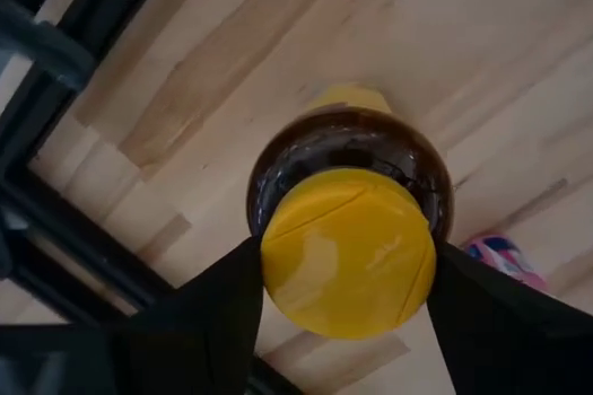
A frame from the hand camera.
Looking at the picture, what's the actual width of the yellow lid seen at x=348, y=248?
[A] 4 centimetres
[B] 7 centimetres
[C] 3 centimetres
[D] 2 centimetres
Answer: A
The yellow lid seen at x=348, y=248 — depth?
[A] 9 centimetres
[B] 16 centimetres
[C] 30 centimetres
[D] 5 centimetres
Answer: A
